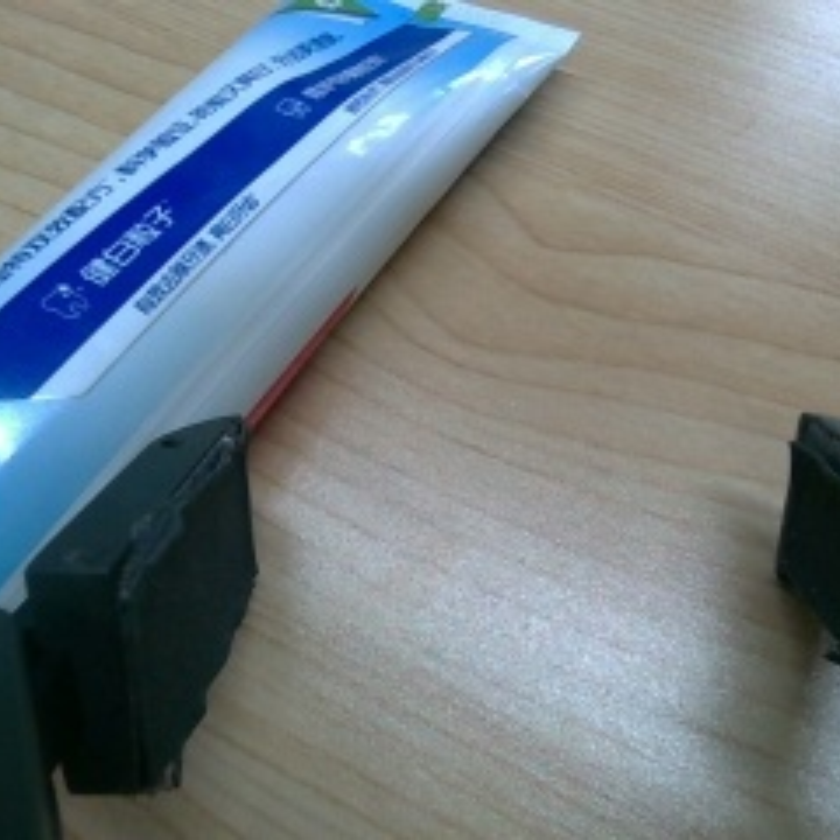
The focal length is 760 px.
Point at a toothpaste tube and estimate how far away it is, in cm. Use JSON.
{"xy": [138, 323], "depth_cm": 9.2}
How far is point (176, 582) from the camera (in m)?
0.068
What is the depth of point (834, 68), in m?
0.157
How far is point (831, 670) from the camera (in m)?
0.099
